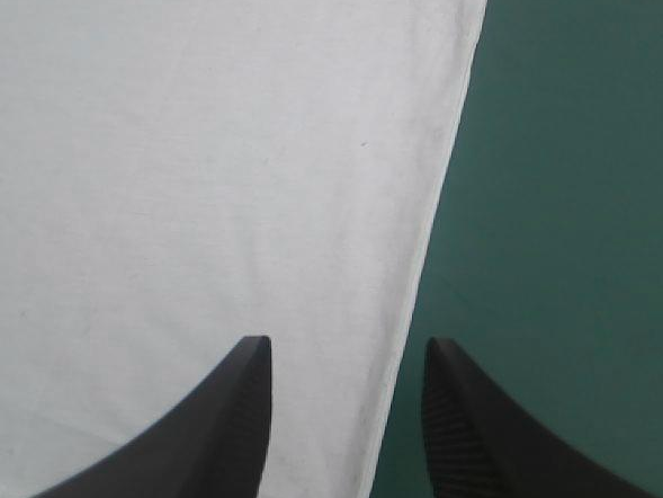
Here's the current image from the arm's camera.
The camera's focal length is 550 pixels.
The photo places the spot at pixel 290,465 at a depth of 26.8 cm.
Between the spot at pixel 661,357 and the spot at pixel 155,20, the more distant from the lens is the spot at pixel 155,20.
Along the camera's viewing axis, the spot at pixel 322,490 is 26.3 cm out.
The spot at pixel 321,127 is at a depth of 30.5 cm.
